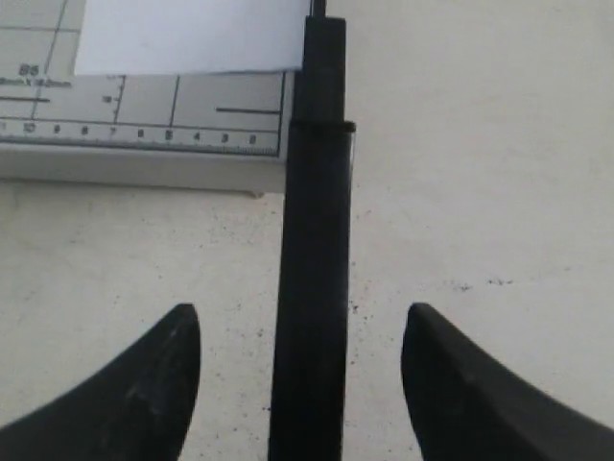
Say the move that gets the fingers lined up with the paper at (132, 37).
(A) 6.6 cm to the left / 7.0 cm down
(B) 6.6 cm to the left / 7.0 cm up
(C) 6.6 cm to the right / 7.0 cm up
(D) 6.6 cm to the right / 7.0 cm down
Answer:
(B)
Estimate how far from the lens the paper is.
(A) 10.4 cm
(B) 5.8 cm
(C) 18.6 cm
(D) 33.5 cm
Answer:
(C)
